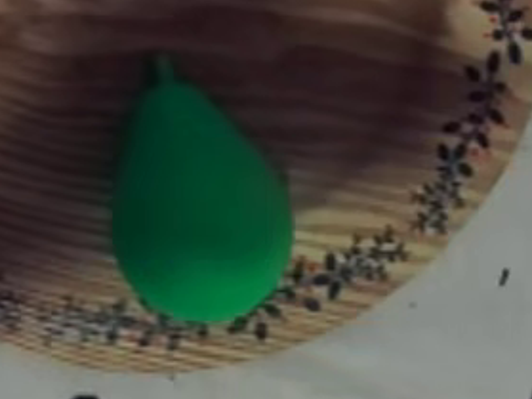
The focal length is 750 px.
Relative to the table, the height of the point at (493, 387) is 0 mm.
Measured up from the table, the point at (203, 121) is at 34 mm.
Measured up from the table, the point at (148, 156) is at 38 mm.
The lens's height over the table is 268 mm.
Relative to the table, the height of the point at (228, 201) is 54 mm.
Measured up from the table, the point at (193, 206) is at 54 mm.
